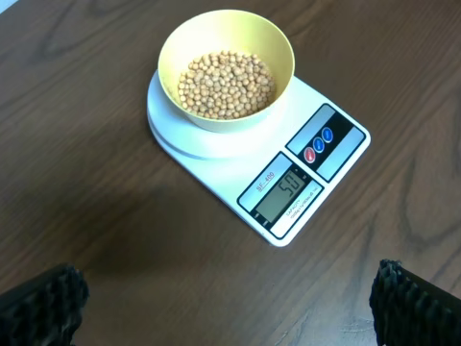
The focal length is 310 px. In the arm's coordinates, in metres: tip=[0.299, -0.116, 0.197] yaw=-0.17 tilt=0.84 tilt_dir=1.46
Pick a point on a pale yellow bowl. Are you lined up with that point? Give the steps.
Pale yellow bowl: pixel (225, 29)
Spot straight below the gripper: (243, 294)
Error right in the image ≈ -0.014 m
Error up in the image ≈ 0.238 m
Image right, in the arm's axes = (cos(yaw), sin(yaw)) = (cos(-0.17), sin(-0.17)) = (0.986, -0.169)
Image up, in the arm's axes = (-sin(yaw), cos(yaw)) = (0.169, 0.986)
Move = error right × image right + error up × image up = -0.014 × (0.986, -0.169) + 0.238 × (0.169, 0.986) = (0.026, 0.237) m
Goal = tip + move = (0.299, -0.116) + (0.026, 0.237) = (0.325, 0.121) m
Length of the move = √(0.026² + 0.237²) = 0.238 m
Lined up (within 0.02 m)? 0.238 ≥ 0.02, so no
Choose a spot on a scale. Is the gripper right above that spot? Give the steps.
Scale: pixel (272, 167)
Spot straight below the gripper: (243, 294)
Error right in the image ≈ 0.028 m
Error up in the image ≈ 0.113 m
Image right, in the arm's axes = (cos(yaw), sin(yaw)) = (cos(-0.17), sin(-0.17)) = (0.986, -0.169)
Image up, in the arm's axes = (-sin(yaw), cos(yaw)) = (0.169, 0.986)
Move = error right × image right + error up × image up = 0.028 × (0.986, -0.169) + 0.113 × (0.169, 0.986) = (0.047, 0.107) m
Goal = tip + move = (0.299, -0.116) + (0.047, 0.107) = (0.346, -0.009) m
Length of the move = √(0.047² + 0.107²) = 0.117 m
Lined up (within 0.02 m)? 0.117 ≥ 0.02, so no
